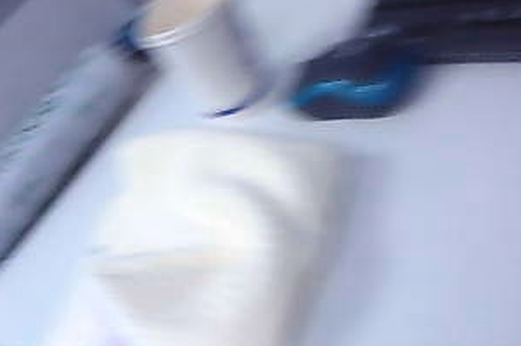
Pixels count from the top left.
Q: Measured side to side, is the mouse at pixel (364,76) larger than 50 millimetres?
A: Yes
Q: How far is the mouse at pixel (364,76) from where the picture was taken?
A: 499 millimetres
